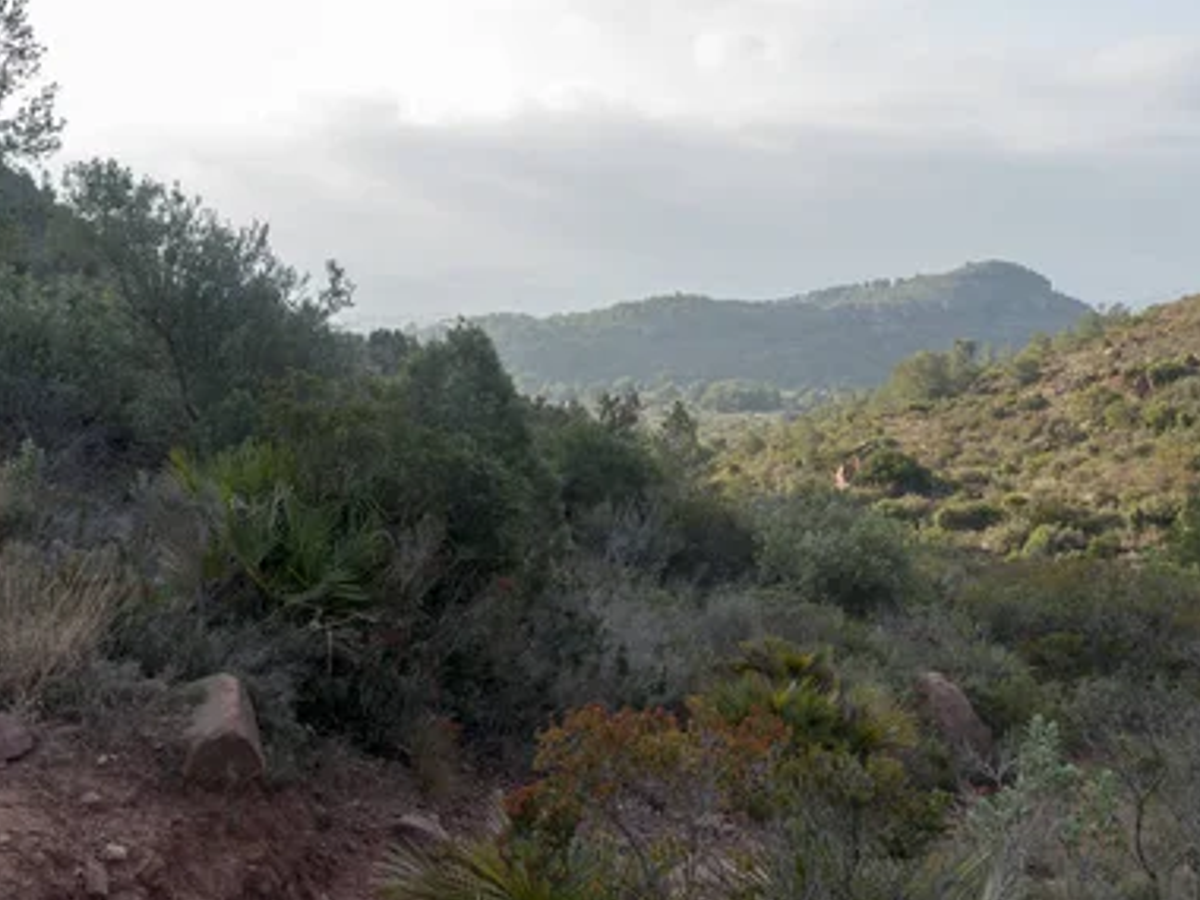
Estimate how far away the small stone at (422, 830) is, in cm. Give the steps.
Endpoints: (391, 820), (448, 838)
Real size: about 28.8 cm
Apparent size = sqrt((448 - 391)^2 + (838 - 820)^2) = 60 px
Focal length: about 1070 px
Distance from the camera = focal length * real size / apparent size = 1070 * 28.8 / 60 = 513.6 cm
